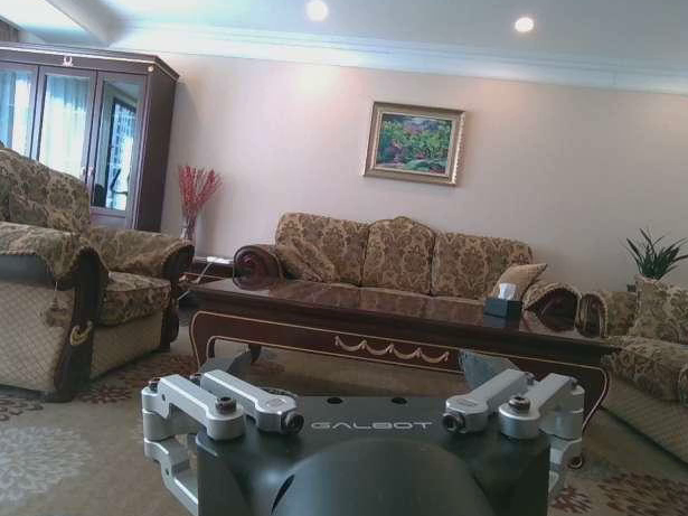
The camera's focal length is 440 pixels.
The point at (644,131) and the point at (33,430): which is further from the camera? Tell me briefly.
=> That's the point at (644,131).
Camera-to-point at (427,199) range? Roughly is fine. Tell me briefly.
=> Somewhere near 3.8 m.
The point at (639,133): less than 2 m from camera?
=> No.
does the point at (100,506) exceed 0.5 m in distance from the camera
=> Yes.
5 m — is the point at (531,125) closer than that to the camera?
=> Yes.
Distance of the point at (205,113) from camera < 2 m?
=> No.
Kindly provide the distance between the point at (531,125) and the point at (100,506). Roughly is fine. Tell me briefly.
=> I'd say 3.8 m.
